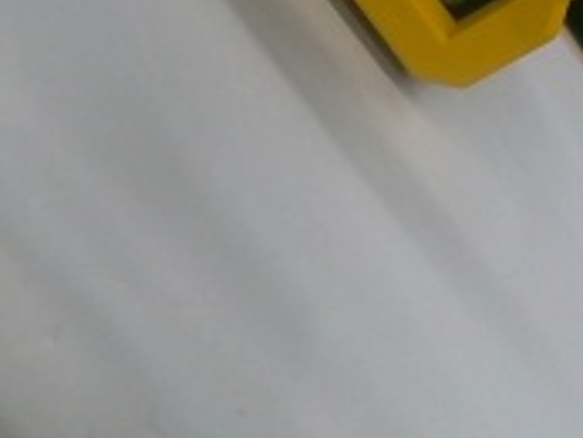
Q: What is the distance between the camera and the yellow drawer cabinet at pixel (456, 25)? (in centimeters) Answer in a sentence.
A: Measured from the camera, the yellow drawer cabinet at pixel (456, 25) is 23.0 centimetres away.
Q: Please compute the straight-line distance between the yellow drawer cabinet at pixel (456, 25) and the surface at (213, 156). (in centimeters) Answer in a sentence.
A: The real-world distance between the yellow drawer cabinet at pixel (456, 25) and the surface at (213, 156) is approximately 10.5 centimetres.
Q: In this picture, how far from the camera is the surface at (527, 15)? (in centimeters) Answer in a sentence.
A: From the lens, the surface at (527, 15) is about 21.2 centimetres away.
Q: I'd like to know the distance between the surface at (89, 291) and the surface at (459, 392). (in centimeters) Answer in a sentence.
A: Measured point to point, the surface at (89, 291) and the surface at (459, 392) are 11.4 centimetres apart.
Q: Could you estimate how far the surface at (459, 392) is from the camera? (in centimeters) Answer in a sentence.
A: From the look of it, the surface at (459, 392) is 20.3 centimetres from the camera.
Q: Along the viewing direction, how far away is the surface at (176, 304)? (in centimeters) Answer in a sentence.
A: The camera is separated from the surface at (176, 304) by 14.4 centimetres.
